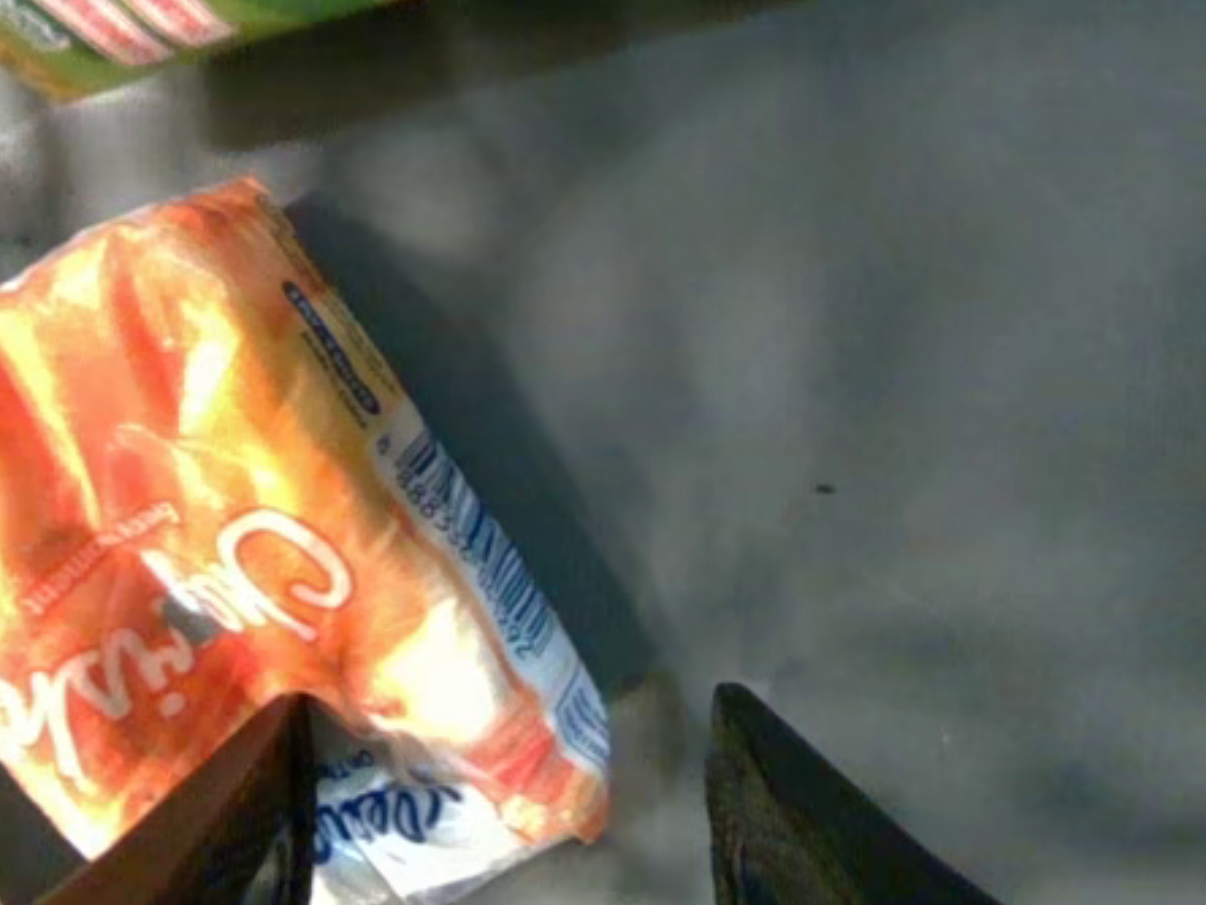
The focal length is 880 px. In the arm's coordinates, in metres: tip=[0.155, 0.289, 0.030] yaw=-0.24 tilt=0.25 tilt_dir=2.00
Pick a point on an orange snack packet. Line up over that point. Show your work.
Orange snack packet: at (166, 559)
Where the gripper would land: (509, 735)
Gap right in the image ≈ -0.029 m
Gap up in the image ≈ 0.026 m
Image right, in the arm's axes = (cos(yaw), sin(yaw)) = (cos(-0.24), sin(-0.24)) = (0.971, -0.238)
Image up, in the arm's axes = (-sin(yaw), cos(yaw)) = (0.238, 0.971)
Move = gap right * image right + gap up * image up = -0.029 * (0.971, -0.238) + 0.026 * (0.238, 0.971) = (-0.022, 0.032) m
New position = tip + move = (0.155, 0.289) + (-0.022, 0.032) = (0.133, 0.321) m
Length of the move = sqrt((-0.022)^2 + 0.032^2) = 0.039 m
Already lined up (within 0.02 m)? 0.039 >= 0.02, so no
